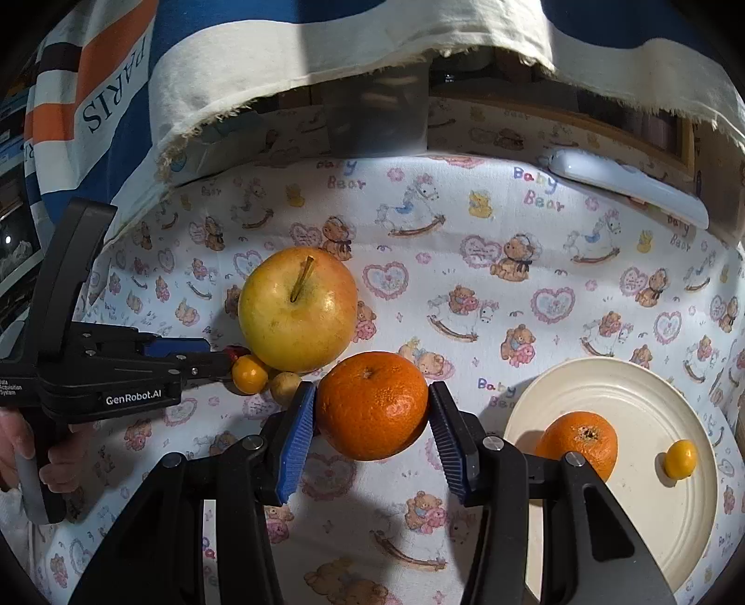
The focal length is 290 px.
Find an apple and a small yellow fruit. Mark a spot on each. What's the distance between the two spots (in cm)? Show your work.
Apple: at (298, 301), depth ≈ 17.7 cm
Small yellow fruit: at (283, 387), depth ≈ 17.6 cm
Difference across the image ≈ 5.7 cm
Depth difference = 17.7 - 17.6 = 0.1 cm
Straight-line distance = √(difference across the image² + depth difference²) = √(5.7² + 0.1²) = 5.7 cm
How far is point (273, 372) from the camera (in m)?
0.199
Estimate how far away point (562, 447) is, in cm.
10.8
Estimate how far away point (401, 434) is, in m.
0.098
